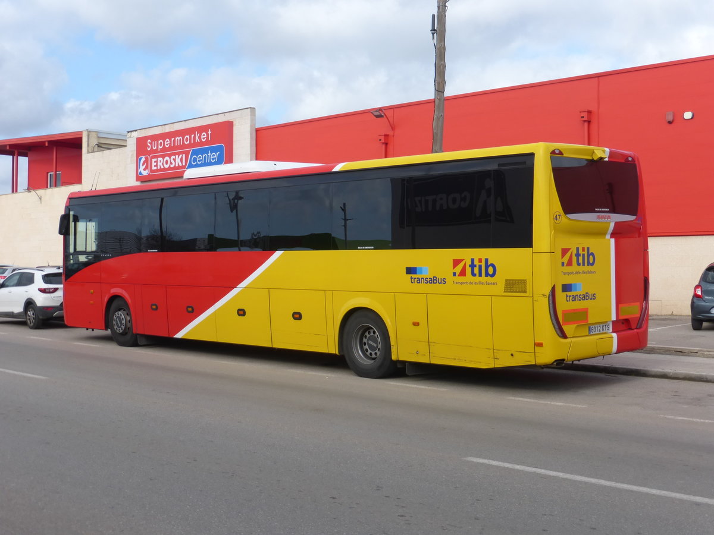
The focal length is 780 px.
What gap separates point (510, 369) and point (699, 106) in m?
11.0

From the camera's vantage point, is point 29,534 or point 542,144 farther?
point 542,144

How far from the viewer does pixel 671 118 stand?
20.4 metres

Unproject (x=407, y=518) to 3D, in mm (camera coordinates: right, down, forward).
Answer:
(340, 1676, 5238)

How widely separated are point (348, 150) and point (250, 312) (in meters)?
14.3

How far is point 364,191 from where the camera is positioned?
39.3ft

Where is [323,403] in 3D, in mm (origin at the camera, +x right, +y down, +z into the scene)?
(-418, 1691, 9750)

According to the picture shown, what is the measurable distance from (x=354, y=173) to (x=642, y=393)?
5236 mm

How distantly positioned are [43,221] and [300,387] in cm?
3407

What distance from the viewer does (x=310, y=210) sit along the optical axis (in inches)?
498

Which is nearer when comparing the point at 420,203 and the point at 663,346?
the point at 420,203

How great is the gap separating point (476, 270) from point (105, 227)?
9461 millimetres

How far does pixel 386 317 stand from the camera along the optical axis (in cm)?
1160

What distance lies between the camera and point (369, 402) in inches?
388

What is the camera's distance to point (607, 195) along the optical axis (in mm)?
10727

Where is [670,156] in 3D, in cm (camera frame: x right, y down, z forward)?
(822, -291, 2056)

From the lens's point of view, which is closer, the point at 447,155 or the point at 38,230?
the point at 447,155

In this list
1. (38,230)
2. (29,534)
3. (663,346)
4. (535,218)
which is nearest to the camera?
(29,534)

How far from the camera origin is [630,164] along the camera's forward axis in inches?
443

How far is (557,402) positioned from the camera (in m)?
9.86

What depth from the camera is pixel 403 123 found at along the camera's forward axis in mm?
25625

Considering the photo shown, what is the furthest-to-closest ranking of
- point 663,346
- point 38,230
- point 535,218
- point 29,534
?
point 38,230, point 663,346, point 535,218, point 29,534

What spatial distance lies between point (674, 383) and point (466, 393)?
3.20m
